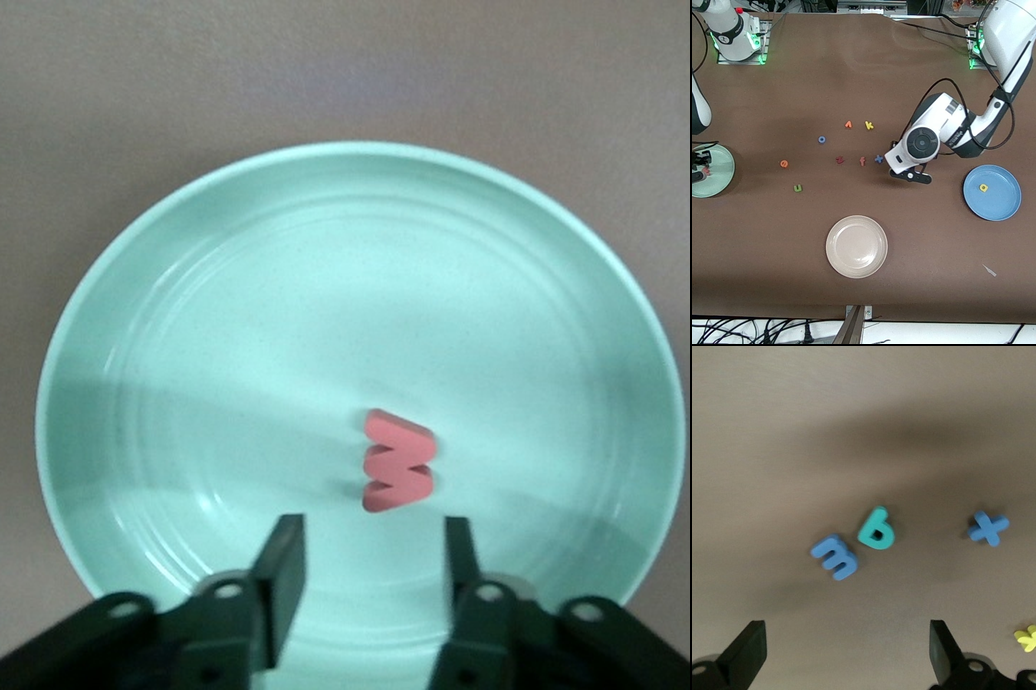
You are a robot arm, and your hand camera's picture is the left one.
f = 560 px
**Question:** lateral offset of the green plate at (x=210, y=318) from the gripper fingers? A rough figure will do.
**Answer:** Left by 5 centimetres

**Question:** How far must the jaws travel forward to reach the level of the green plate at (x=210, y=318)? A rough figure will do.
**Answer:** Approx. 2 centimetres

